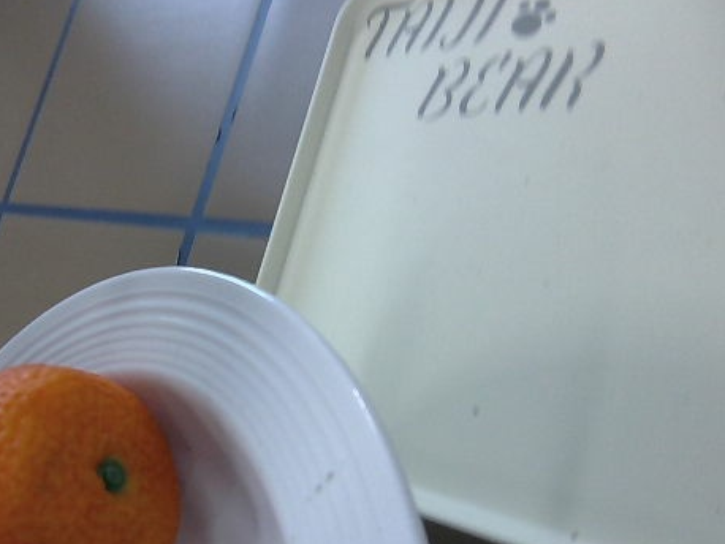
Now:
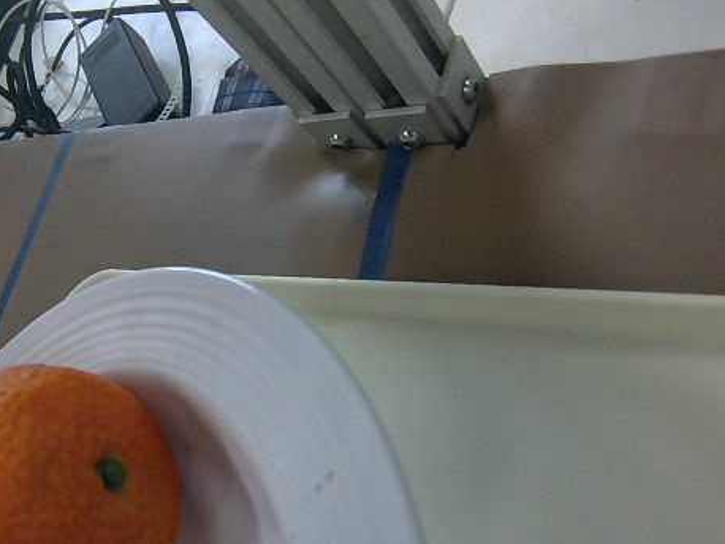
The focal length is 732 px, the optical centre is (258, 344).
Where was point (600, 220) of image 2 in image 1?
out of view
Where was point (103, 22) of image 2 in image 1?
out of view
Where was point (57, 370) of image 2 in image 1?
moved
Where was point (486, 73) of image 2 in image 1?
out of view
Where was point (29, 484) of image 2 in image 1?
moved
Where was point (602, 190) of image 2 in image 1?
out of view
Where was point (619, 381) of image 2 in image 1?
out of view
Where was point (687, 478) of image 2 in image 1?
out of view
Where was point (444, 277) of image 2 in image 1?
out of view
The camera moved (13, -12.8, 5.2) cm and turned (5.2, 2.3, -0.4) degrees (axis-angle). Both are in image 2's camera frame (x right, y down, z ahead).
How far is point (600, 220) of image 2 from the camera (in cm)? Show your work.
Match in image 1: out of view, so can't triangulate
Estimated depth ≈ 22.7 cm
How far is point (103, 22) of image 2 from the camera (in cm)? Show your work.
Match in image 1: out of view, so can't triangulate
Estimated depth ≈ 55.8 cm
